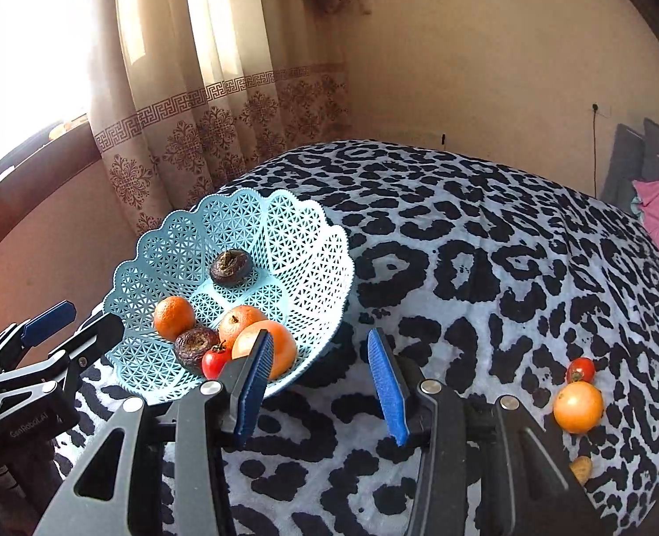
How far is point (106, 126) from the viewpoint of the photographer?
0.38 metres

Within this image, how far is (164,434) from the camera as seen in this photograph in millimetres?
60

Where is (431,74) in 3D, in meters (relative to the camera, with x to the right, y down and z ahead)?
(0.559, -1.036, 1.115)

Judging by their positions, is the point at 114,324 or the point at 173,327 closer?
the point at 114,324

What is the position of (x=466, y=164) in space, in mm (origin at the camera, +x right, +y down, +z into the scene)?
(223, -165, 378)

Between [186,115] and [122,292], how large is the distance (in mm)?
524

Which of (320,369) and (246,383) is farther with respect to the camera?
(320,369)

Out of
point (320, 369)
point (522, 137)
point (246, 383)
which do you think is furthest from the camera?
point (522, 137)

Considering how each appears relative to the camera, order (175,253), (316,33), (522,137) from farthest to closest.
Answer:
(522,137), (316,33), (175,253)

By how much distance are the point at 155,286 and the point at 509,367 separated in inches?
12.63

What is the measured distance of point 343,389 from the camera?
175mm

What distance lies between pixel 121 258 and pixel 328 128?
1.21 m

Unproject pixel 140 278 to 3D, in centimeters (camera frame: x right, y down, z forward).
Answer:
(-18.3, 1.1, 21.8)

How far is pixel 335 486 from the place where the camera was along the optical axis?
127 mm

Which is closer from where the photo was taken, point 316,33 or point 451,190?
point 451,190

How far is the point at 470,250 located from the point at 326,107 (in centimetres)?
131.3

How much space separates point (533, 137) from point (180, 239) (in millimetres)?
1642

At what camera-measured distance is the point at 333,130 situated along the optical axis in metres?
1.42

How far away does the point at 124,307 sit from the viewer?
19.2cm

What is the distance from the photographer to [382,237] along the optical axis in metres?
0.27

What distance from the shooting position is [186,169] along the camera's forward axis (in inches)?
23.17

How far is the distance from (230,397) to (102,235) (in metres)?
0.71

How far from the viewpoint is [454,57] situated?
0.99m
